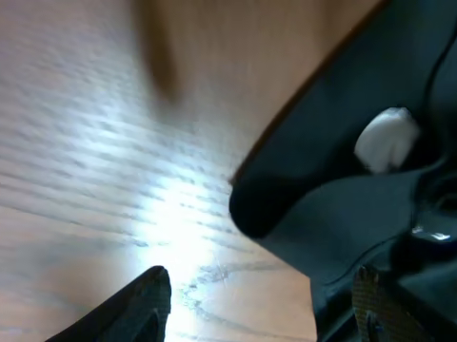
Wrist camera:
how far is the clothes near (431, 218) off the gripper centerline, left or right (millimeters)?
99 right
What forward advance puts the fingertips level with the clothes near (431, 218) (millimeters)? Just the number.
78
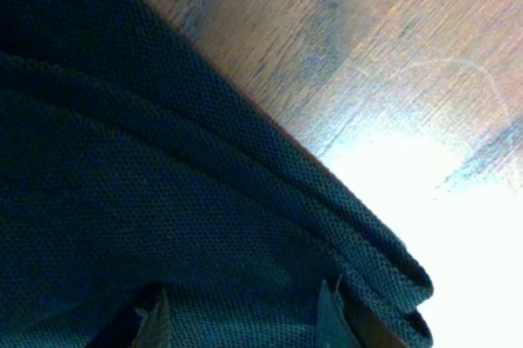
how far is the clothes near (8, 138) off the gripper centerline, left or right (millimeters)?
43 left
